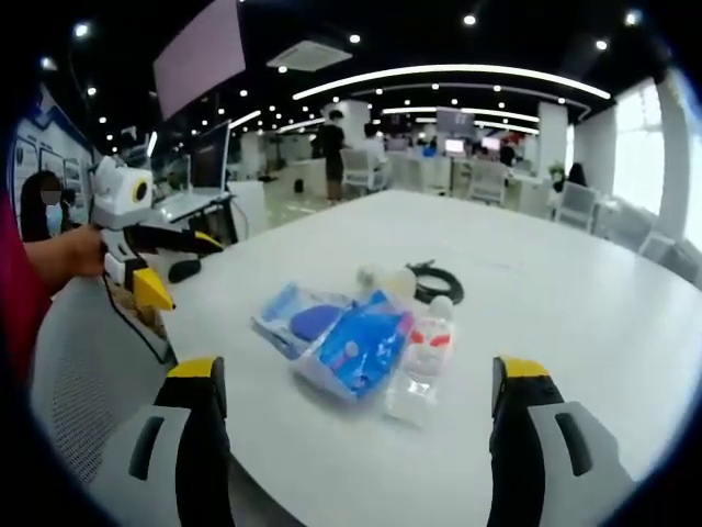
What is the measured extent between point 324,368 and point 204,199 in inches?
27.34

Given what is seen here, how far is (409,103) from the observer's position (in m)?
4.80

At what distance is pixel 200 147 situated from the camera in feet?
2.32

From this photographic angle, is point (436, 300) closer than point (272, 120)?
Yes

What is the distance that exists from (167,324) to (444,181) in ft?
12.35

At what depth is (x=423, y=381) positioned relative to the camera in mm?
235

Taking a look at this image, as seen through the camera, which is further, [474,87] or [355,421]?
[474,87]

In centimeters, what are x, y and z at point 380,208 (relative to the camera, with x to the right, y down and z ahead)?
(9.6, -19.9, 90.2)

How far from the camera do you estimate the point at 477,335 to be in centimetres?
29.1

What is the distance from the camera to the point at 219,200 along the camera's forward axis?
623mm

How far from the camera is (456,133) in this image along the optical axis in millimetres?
2804

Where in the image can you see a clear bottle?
(422, 357)

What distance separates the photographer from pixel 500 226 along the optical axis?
0.70m

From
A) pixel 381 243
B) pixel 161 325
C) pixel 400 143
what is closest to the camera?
pixel 161 325

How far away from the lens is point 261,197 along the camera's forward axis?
2018 millimetres

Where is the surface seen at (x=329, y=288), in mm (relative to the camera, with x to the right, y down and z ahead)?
(-48, 54, 420)

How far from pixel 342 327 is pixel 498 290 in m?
0.31

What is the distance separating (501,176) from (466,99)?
11.593 ft
